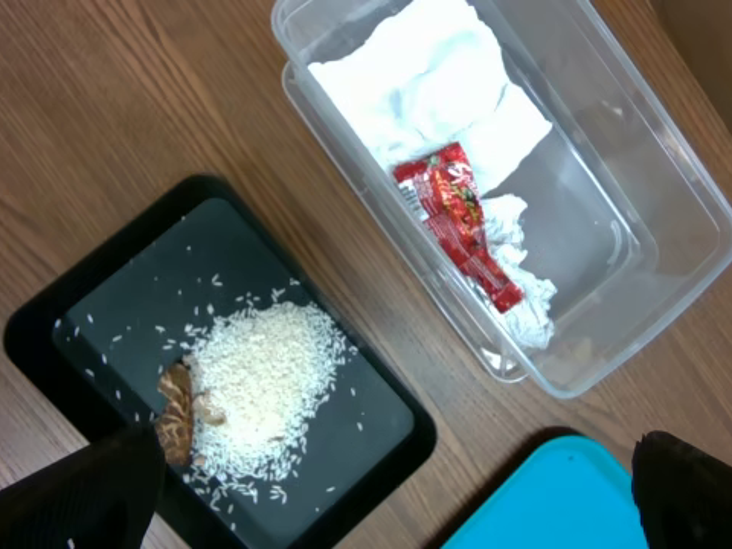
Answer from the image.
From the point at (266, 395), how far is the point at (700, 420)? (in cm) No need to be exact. about 39 cm
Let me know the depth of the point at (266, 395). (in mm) about 395 mm
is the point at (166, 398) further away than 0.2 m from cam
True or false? true
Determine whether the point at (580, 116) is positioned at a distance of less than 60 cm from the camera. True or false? true
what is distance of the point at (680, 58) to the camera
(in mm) about 440 mm
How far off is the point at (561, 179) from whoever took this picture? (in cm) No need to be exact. about 42 cm
